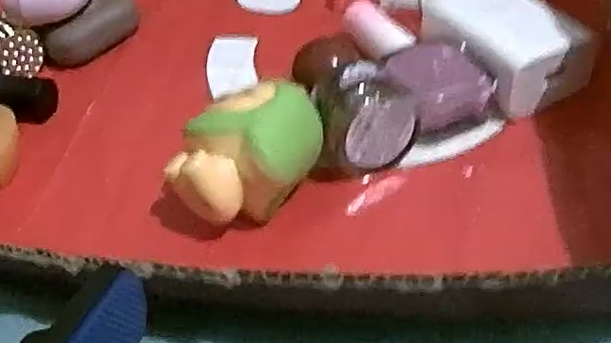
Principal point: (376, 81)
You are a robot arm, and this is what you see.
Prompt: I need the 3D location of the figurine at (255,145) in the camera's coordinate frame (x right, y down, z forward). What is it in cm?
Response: (-3.3, 1.1, 15.2)

